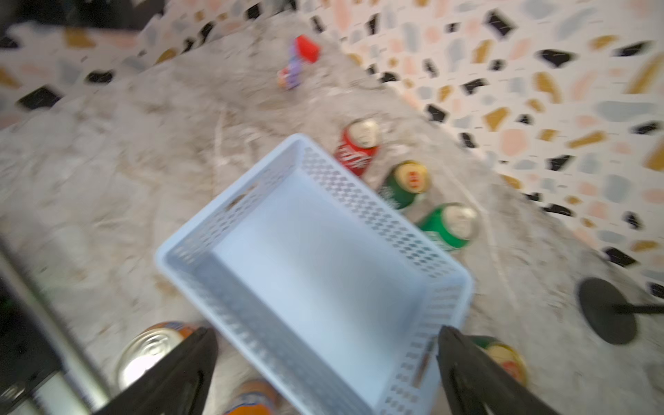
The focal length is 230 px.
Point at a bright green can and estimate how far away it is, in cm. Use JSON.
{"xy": [450, 225], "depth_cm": 33.0}
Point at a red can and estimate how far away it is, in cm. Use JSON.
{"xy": [360, 136], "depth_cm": 36.4}
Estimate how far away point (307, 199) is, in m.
0.425
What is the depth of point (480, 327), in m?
0.394
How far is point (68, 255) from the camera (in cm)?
31.9
